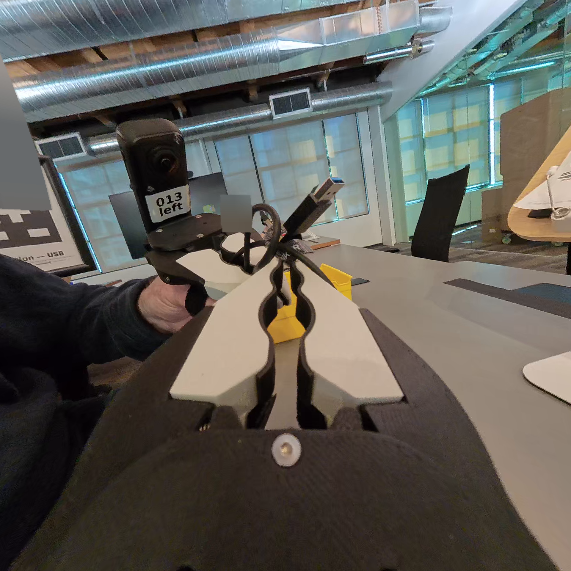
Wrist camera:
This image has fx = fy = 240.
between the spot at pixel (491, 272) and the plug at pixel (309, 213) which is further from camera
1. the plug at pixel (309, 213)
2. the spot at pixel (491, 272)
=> 2
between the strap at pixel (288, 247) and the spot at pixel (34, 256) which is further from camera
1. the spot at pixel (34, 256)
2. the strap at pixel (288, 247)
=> 1
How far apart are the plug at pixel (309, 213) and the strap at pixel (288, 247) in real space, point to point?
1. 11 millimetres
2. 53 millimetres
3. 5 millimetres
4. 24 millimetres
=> 4
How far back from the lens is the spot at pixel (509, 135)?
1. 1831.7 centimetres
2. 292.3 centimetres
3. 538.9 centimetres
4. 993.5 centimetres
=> 2
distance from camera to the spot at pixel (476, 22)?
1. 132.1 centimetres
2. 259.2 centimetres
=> 2
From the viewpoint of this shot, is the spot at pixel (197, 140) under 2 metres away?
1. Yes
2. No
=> 2
